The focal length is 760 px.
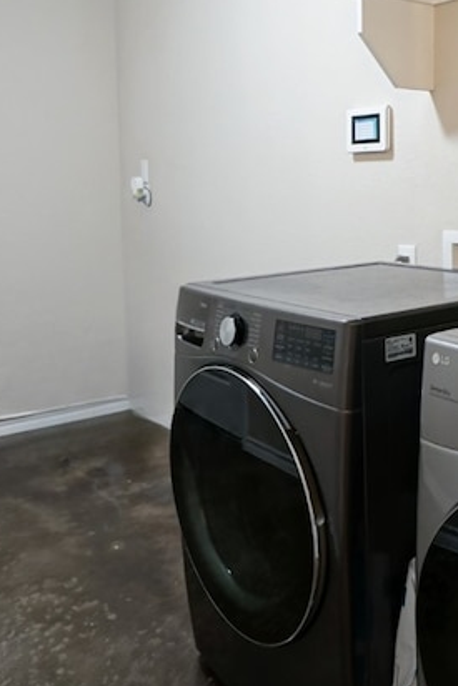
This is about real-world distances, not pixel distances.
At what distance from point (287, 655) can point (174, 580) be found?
94 centimetres

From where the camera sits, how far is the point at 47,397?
13.5 feet

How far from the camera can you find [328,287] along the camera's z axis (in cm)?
173

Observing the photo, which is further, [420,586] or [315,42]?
[315,42]

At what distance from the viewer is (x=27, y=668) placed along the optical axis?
215cm

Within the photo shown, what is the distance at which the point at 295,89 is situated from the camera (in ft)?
8.67

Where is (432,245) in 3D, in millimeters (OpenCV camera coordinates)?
(607, -291, 2186)

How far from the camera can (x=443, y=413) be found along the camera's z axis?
1.12 meters

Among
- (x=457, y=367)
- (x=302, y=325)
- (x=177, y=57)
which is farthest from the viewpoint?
(x=177, y=57)

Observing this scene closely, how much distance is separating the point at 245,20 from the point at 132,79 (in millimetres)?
1060

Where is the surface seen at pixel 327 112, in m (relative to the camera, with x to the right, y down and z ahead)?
(0.34, -0.79, 2.51)

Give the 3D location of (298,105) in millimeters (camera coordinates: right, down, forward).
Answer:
(251, -852, 2640)

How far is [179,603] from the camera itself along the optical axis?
2387 mm

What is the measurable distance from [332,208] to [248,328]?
114cm

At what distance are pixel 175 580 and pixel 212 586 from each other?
2.39ft

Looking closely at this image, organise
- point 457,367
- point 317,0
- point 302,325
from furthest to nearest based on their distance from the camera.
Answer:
1. point 317,0
2. point 302,325
3. point 457,367

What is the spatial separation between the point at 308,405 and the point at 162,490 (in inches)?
75.4

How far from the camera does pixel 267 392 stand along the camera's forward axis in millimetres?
1495

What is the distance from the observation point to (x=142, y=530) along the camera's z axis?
9.48 feet

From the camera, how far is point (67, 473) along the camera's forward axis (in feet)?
11.4

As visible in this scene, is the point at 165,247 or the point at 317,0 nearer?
the point at 317,0

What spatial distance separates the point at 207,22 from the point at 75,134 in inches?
43.0

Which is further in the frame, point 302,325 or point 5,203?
point 5,203
